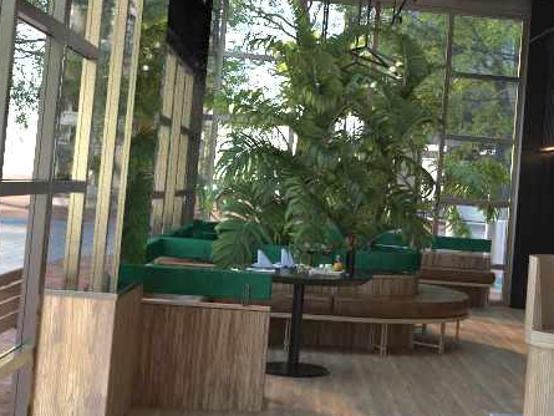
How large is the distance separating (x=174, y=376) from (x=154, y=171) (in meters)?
3.29

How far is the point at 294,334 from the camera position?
27.7ft

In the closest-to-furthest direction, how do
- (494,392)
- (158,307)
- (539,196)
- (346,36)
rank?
(158,307) → (494,392) → (346,36) → (539,196)

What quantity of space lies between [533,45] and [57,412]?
375 inches

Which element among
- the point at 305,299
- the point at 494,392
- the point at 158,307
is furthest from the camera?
the point at 305,299

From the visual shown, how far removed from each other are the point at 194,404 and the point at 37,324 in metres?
1.38

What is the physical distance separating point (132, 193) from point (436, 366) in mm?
3793

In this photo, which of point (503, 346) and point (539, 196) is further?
point (539, 196)

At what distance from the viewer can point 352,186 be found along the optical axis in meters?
9.88

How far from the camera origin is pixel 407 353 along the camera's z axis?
9703 millimetres

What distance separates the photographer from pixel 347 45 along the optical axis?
10.8m

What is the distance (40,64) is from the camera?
18.7 feet

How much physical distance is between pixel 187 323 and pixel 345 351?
288cm

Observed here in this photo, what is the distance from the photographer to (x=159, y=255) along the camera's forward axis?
974 cm

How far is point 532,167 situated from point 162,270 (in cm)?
798

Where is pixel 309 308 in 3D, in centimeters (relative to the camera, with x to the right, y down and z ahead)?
(28, 83, 935)

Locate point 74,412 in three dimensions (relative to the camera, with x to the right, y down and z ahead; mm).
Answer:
(-1030, 1049, 5986)

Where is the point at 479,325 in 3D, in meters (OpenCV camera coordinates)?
(2.20, 1.28, 11.94)

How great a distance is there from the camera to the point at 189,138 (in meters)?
9.94

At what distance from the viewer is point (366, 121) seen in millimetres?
10495

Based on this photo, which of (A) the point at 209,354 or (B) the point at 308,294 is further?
(B) the point at 308,294

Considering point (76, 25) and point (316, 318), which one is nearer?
point (76, 25)

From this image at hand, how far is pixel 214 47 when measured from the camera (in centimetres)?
1050
